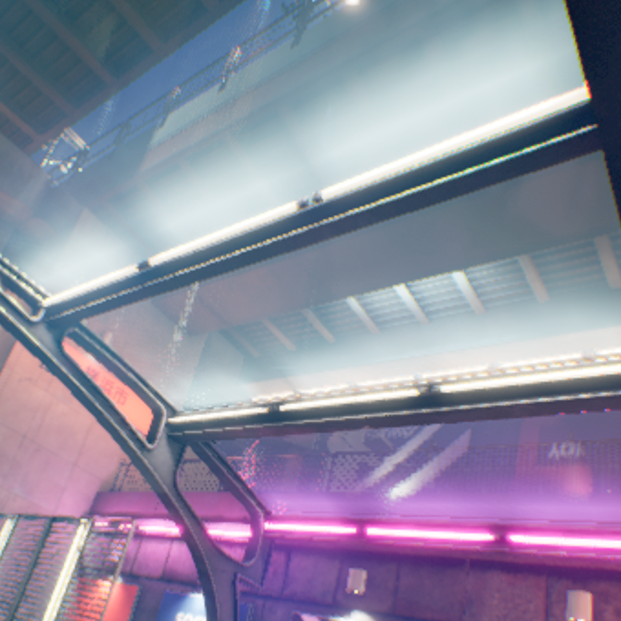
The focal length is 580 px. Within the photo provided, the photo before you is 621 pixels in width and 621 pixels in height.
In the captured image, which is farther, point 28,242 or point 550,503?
point 28,242

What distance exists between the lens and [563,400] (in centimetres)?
644

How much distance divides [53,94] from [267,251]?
41.6ft

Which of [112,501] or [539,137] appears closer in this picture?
[539,137]

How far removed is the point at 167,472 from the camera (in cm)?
938

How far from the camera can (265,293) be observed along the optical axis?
18.4 meters

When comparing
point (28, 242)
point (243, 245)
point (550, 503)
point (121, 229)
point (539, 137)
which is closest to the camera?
point (539, 137)

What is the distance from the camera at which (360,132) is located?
1561cm

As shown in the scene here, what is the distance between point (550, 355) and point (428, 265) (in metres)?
5.00

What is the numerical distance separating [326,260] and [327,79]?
4.47 m

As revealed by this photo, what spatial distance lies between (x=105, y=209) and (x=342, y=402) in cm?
1437

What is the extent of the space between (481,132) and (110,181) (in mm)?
16189

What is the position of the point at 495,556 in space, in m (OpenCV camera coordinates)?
(2.95, 4.02, 9.53)

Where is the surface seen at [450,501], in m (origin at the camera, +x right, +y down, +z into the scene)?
(2.48, 3.53, 10.75)

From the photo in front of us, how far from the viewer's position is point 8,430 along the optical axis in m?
14.5

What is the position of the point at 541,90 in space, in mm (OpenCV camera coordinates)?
(4500, -4282, 13682)

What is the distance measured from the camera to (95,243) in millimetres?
18537

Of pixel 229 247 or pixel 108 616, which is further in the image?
pixel 108 616

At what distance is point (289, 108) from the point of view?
15.1 meters

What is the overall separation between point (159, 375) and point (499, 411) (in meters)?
14.8

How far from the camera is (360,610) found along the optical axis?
10153 millimetres

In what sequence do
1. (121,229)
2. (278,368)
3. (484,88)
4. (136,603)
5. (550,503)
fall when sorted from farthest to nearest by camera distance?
(278,368) > (121,229) > (484,88) > (136,603) > (550,503)

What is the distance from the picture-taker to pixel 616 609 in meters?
8.45
